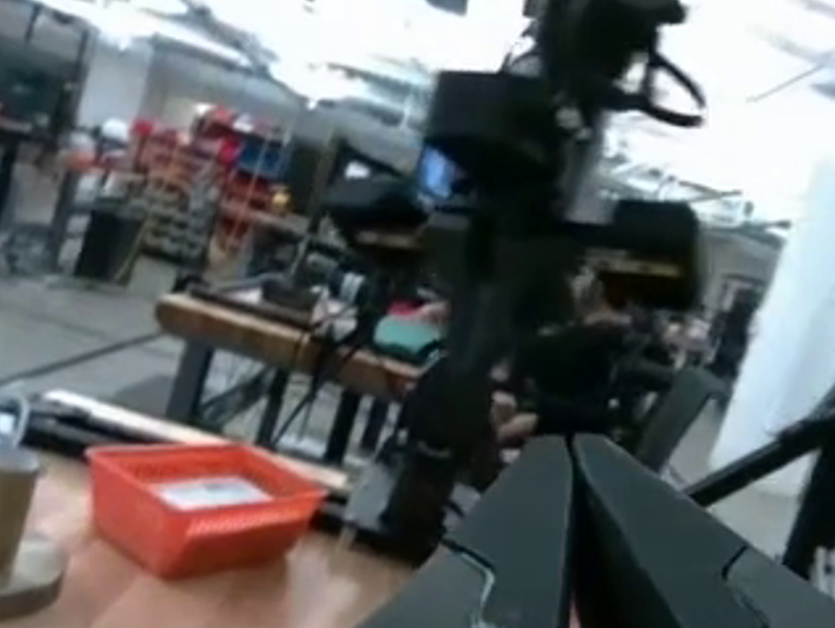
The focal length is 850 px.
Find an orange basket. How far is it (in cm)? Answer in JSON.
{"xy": [195, 534], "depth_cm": 59.7}
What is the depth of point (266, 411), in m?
2.514
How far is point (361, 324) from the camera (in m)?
2.019
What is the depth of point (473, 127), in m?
0.374
